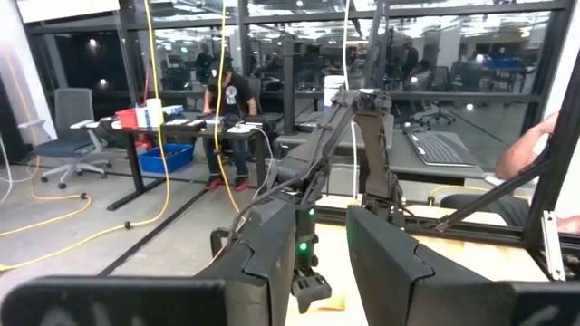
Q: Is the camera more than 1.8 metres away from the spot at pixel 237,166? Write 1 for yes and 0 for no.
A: 1
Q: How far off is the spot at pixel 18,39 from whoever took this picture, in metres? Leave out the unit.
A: 3.66
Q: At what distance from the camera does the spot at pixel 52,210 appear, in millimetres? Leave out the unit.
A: 2811
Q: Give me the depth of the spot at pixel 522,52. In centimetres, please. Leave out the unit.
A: 307
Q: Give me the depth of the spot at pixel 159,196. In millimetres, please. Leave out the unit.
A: 3038
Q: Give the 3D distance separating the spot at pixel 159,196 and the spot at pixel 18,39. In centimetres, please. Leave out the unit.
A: 288
